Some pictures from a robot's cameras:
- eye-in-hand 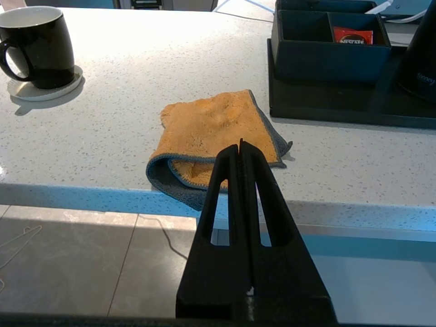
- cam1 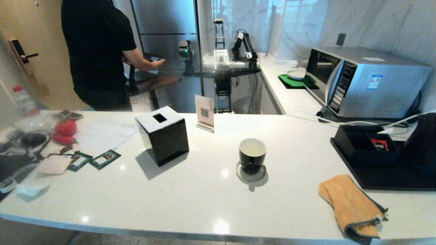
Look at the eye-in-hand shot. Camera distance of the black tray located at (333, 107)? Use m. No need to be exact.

Roughly 0.40 metres.

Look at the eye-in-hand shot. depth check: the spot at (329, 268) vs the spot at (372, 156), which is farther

The spot at (329, 268), I'd say.

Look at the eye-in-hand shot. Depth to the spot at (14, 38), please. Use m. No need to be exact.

0.38 metres.

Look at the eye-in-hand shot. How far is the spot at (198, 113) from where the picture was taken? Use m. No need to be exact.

It's about 0.35 metres away.

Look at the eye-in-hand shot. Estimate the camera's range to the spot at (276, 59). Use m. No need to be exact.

Maybe 0.45 metres.

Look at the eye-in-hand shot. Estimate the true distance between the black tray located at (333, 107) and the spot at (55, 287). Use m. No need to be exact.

Just about 1.18 metres.

